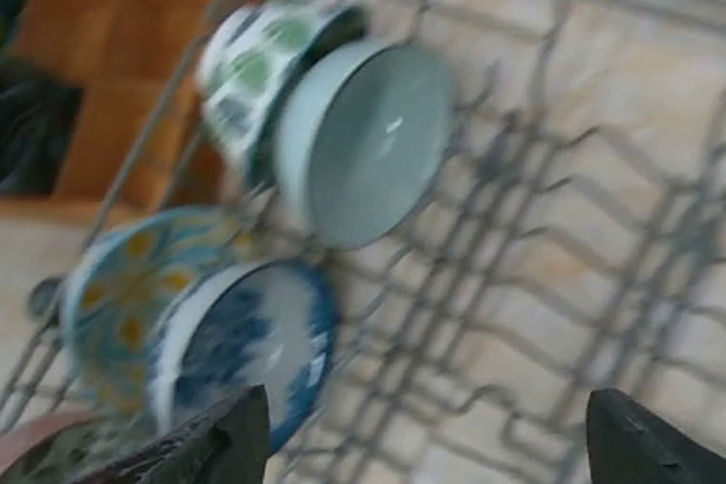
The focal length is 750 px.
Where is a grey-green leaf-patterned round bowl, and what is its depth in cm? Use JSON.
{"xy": [260, 54], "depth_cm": 36.4}
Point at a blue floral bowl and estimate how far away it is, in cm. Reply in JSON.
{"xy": [254, 322], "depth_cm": 42.4}
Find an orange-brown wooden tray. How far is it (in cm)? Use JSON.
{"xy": [111, 31], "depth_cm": 50.6}
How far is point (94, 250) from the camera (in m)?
0.37
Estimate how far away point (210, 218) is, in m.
0.40
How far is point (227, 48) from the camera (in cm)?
37.4
